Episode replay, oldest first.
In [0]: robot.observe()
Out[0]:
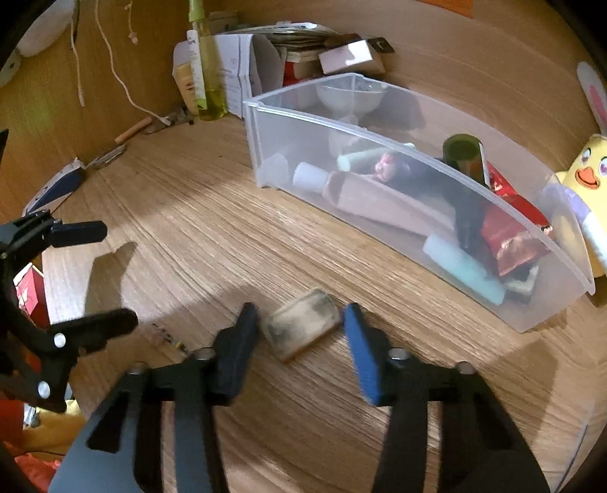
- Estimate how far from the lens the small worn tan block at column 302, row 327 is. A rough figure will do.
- 114 mm
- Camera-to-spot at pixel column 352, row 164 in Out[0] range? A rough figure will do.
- 126 mm
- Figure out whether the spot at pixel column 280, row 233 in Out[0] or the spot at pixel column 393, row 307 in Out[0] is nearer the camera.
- the spot at pixel column 393, row 307 in Out[0]
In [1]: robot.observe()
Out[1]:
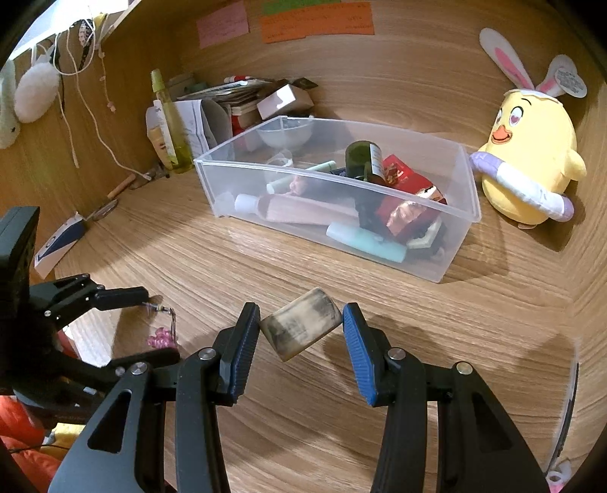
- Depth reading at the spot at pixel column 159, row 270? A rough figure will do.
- 217 mm
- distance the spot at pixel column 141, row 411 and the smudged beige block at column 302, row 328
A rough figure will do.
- 85 mm
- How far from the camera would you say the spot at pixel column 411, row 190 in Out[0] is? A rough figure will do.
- 112 mm
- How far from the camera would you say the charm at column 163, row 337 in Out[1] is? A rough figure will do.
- 160 mm
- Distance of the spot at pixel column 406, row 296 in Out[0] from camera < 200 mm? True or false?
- true
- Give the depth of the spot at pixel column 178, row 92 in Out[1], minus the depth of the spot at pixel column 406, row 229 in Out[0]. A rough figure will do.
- 238 mm
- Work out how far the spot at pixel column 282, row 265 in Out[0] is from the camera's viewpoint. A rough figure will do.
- 149 mm
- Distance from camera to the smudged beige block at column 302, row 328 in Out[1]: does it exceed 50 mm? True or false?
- true
